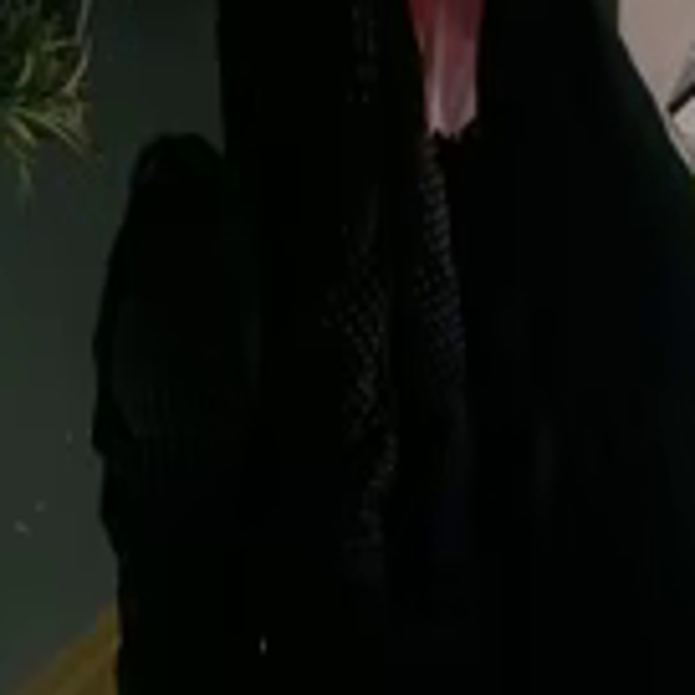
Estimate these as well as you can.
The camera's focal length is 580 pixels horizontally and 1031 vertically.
depth to the greenery seen at (43, 74) ... 13 centimeters
range the greenery seen at (43, 74) to the spot at pixel (186, 104) ... 5 centimeters
the spot at pixel (84, 273) depth ... 18 centimeters
lens-to-spot at pixel (186, 104) distance ... 17 centimeters
